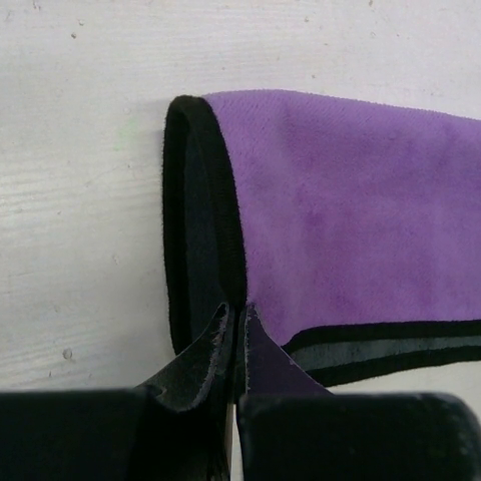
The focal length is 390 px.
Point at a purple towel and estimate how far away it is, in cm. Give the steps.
Pixel: (393, 237)
Opposite edges: (370, 103), (370, 375)
Size in pixels = 375 − 103 = 272 px
Real size ≈ 14.6 cm
Depth = focal length × real size / size in pixels = 390 × 14.6 / 272 = 20.9 cm
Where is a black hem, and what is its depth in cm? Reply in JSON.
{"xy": [190, 115], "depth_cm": 16.2}
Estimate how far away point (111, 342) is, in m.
0.179
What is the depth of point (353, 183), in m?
0.203
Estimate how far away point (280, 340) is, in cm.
18.2
